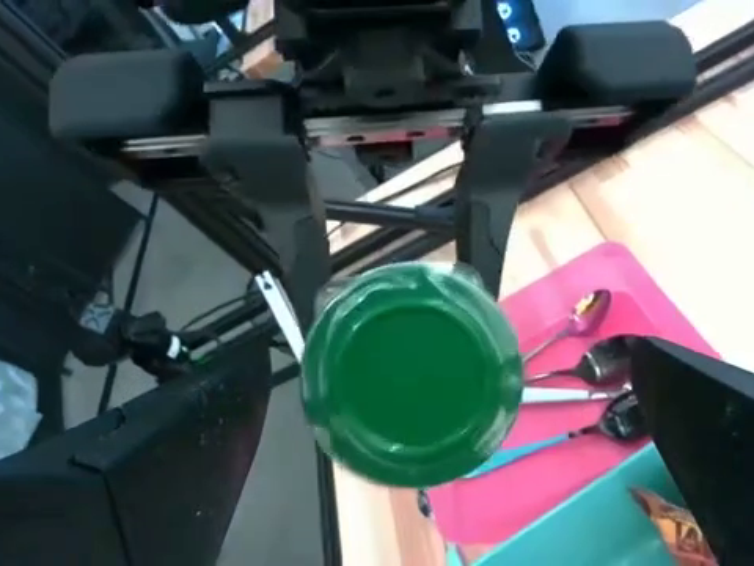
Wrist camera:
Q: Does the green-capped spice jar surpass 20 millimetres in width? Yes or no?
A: yes
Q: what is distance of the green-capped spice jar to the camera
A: 102 millimetres
